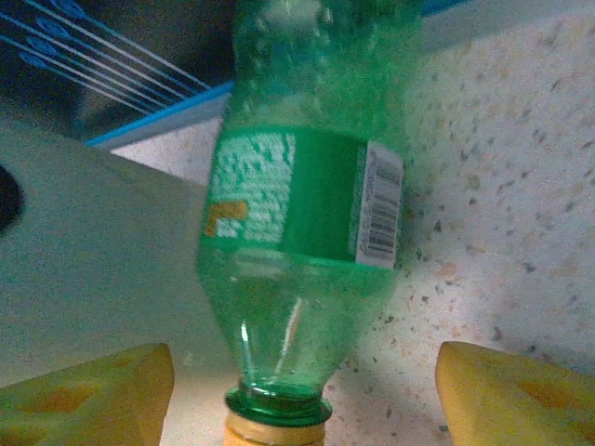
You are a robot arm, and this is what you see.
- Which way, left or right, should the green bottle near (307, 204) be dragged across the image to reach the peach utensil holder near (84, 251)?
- Left.
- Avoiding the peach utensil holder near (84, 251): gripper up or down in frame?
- Down.
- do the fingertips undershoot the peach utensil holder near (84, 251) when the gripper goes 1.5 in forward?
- No.
